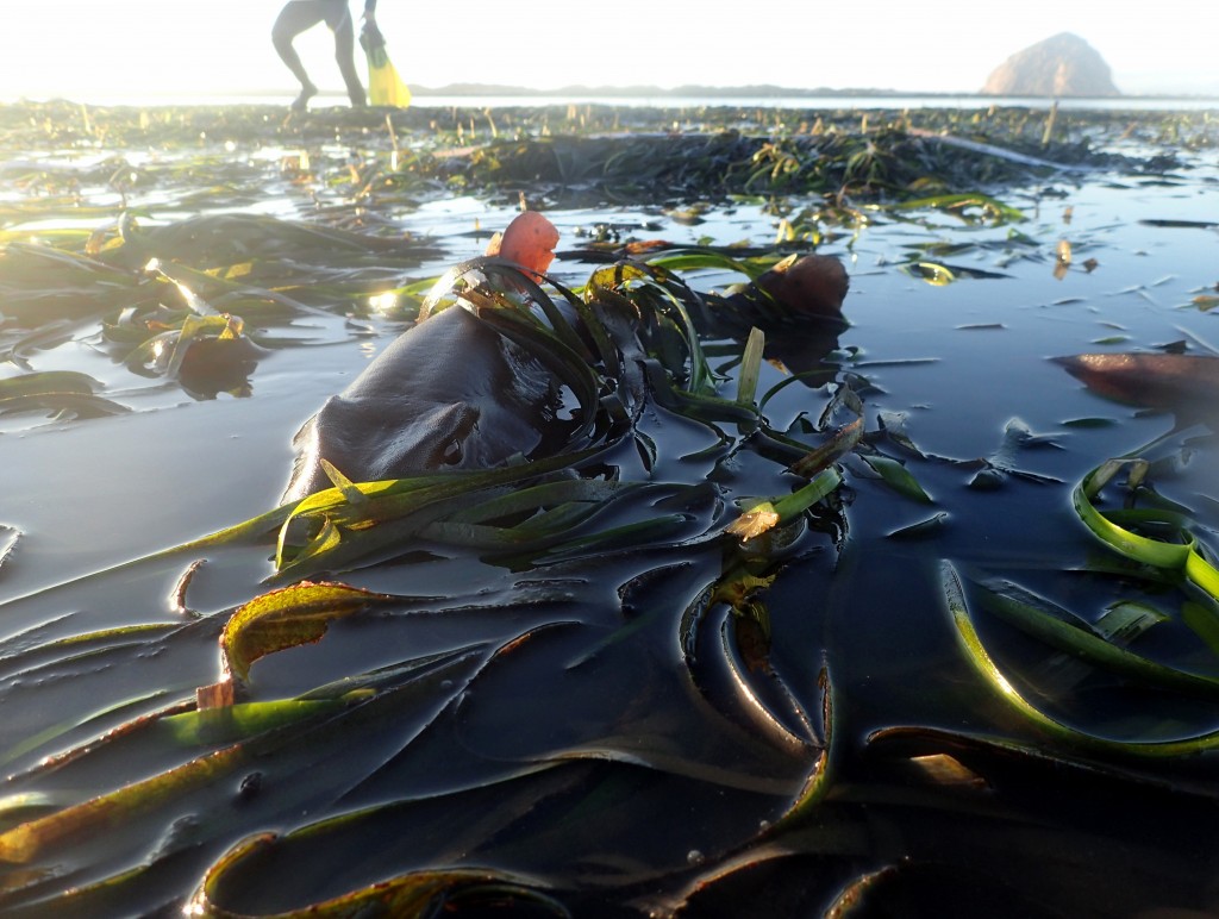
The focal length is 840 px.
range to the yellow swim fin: 4.67 m
